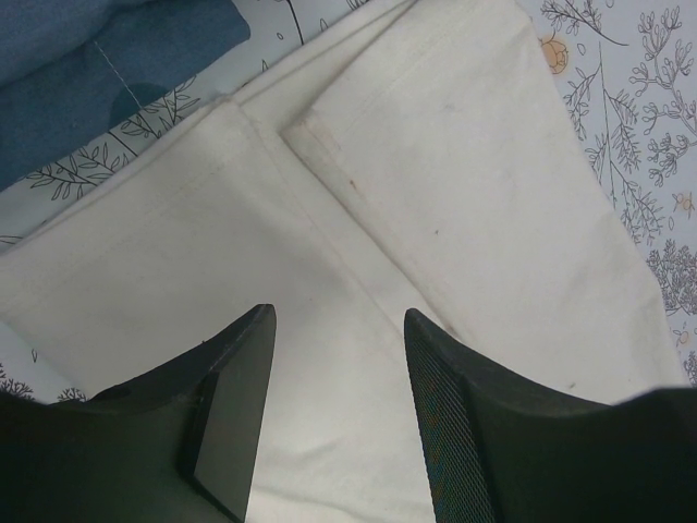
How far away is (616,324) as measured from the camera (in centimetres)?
27.1

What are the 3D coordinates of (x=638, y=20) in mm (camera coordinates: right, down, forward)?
(166, -136, 235)

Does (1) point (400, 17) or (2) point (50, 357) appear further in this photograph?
(1) point (400, 17)

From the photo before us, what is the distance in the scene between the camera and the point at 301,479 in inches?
8.24

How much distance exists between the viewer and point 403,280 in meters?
0.210

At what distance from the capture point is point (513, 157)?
221 millimetres

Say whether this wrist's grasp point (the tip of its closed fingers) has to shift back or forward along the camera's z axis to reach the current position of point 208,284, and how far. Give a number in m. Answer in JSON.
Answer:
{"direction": "forward", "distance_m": 0.028}

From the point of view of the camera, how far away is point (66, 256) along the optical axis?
0.158 meters

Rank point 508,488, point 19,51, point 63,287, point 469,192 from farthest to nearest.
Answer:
point 469,192, point 63,287, point 19,51, point 508,488

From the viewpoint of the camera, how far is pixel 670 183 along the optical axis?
0.875ft

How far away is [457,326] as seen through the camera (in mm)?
227

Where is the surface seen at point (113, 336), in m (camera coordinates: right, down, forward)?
(-0.090, 0.028, 0.168)

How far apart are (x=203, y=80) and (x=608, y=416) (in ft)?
0.557

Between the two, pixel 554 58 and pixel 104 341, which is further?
pixel 554 58

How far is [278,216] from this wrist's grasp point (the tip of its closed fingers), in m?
0.057

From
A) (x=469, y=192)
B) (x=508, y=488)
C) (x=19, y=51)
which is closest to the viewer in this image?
(x=508, y=488)

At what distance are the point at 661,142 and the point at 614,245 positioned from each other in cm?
6.9

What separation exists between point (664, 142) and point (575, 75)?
0.277 feet

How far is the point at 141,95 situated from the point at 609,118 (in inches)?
9.51

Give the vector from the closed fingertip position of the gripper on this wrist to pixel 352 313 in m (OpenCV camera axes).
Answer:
(0.007, 0.005, 0.054)

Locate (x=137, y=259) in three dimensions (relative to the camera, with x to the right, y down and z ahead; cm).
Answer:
(-7.9, -0.2, 16.6)

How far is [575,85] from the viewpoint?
22.7cm

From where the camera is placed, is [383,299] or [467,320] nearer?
[383,299]

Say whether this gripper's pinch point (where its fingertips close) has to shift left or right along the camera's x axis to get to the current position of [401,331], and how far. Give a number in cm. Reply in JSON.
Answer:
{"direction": "right", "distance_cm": 3.2}

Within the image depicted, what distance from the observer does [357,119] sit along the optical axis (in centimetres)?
18.8

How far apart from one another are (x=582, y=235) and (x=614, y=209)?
2.9 cm

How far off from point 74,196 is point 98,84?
0.140 feet
